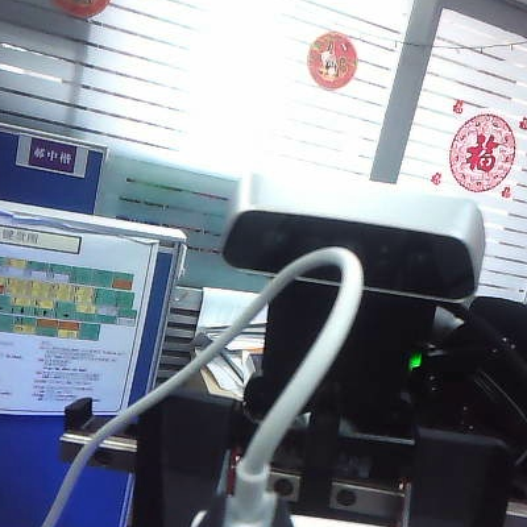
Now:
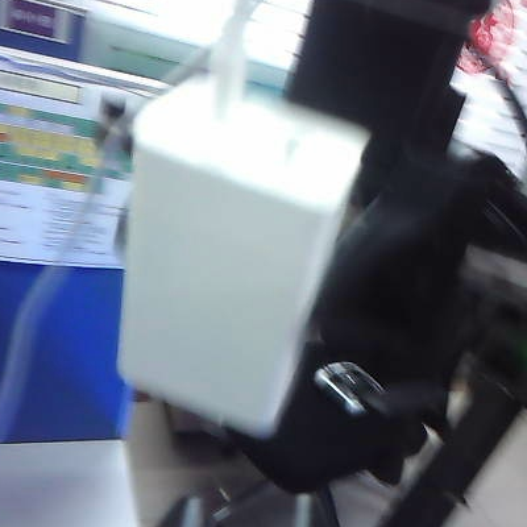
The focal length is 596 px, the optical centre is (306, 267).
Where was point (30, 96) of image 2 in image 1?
[31, 249]
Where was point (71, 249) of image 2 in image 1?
[64, 399]
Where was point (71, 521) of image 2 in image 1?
out of view
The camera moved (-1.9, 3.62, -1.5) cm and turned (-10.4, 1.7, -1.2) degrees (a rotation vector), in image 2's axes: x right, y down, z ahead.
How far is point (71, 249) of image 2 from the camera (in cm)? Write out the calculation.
In image 1: (64, 399)
Lens distortion: small
Corrected for the turn = (64, 399) rotated by (10.4, -1.7, 1.2) degrees = (47, 284)
Disparity in y = 284 − 249 = 35 px
Pixels from centre = 284 − 267 = 17 px
Depth = (focal length × move down − pixels from centre × move ahead) ÷ disparity = (596 × 3.62 − 17 × (-1.5)) ÷ 35 = (2157.52 − (-25.5)) ÷ 35 = 2183.02 ÷ 35 = 62.4 cm
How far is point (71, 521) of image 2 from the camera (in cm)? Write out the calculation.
In image 1: out of view, so can't triangulate
Depth by eye ≈ 61.1 cm
